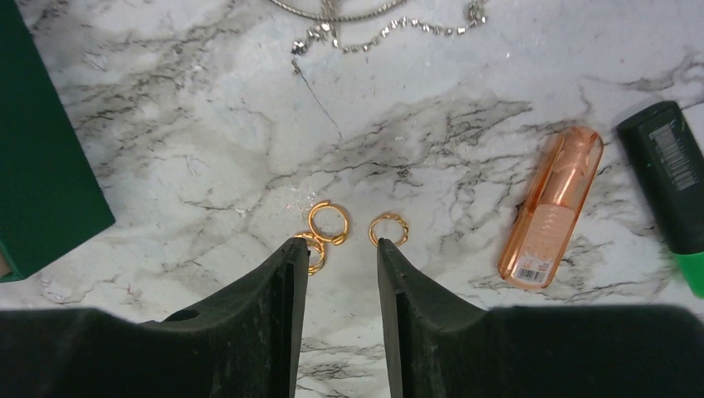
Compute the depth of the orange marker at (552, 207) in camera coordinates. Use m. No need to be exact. 0.17 m
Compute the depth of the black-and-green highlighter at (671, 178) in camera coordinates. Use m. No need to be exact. 0.16 m
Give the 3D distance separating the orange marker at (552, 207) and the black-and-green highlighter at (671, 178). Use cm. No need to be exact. 5 cm
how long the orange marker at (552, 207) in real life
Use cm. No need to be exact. 8 cm
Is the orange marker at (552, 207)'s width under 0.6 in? no
